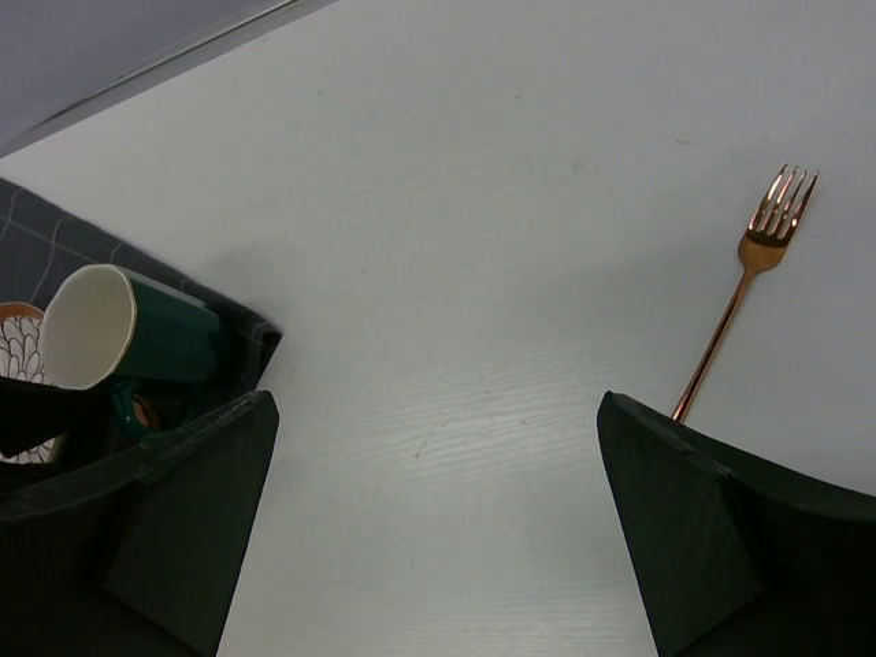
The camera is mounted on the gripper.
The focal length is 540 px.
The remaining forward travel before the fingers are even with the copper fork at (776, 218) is 16.7 centimetres.
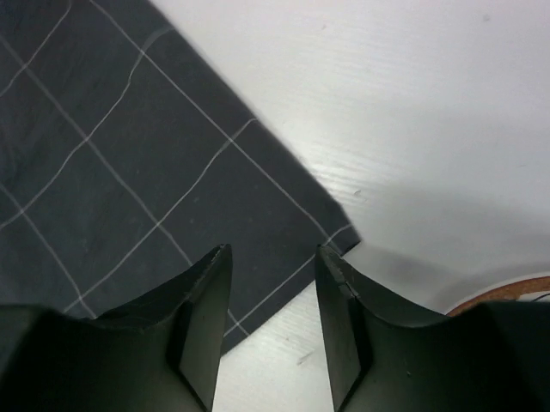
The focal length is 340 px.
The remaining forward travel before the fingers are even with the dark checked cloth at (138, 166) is 11.1 centimetres.
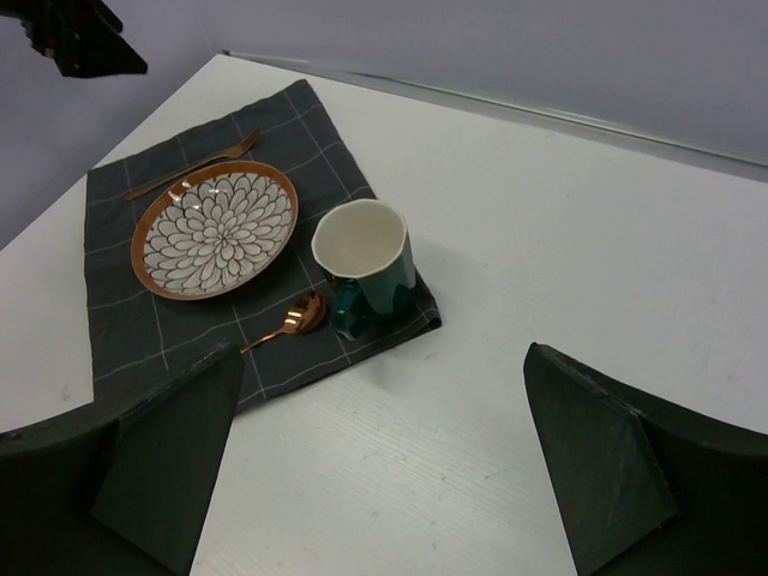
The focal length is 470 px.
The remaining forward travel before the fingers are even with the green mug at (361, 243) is 21.8 centimetres.
